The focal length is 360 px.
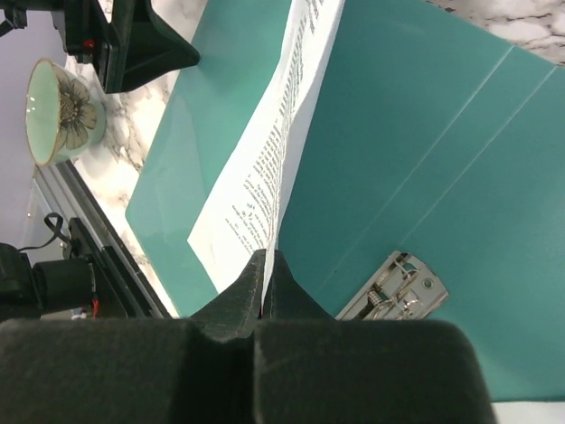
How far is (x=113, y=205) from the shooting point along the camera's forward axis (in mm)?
427

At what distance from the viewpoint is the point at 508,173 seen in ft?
0.526

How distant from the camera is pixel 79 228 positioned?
0.480 m

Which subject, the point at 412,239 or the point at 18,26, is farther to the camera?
the point at 18,26

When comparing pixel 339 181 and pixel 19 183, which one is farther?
pixel 19 183

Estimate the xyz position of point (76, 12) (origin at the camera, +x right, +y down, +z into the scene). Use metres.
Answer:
(-0.129, -0.125, 0.221)

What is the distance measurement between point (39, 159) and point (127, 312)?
20.9 cm

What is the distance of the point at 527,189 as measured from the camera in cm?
15.5

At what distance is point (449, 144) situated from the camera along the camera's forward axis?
0.177 meters

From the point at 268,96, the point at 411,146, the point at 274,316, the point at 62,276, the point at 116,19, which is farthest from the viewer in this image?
the point at 62,276

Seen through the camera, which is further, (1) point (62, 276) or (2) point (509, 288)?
(1) point (62, 276)

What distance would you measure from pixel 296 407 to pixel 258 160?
235mm

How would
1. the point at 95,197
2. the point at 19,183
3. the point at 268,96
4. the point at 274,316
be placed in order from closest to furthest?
the point at 274,316
the point at 268,96
the point at 95,197
the point at 19,183

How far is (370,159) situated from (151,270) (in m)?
0.267

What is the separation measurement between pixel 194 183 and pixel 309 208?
0.128m

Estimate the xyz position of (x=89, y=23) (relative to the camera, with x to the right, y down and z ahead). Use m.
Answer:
(-0.131, -0.128, 0.238)

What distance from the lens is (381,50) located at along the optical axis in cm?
19.9

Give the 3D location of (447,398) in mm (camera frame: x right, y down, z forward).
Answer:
(14, 16, 29)

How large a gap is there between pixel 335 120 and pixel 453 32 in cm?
7.6

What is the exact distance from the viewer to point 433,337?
0.033 meters

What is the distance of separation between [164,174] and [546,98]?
30.2 cm

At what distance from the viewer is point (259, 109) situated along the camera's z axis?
0.260 meters

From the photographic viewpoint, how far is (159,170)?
1.159ft
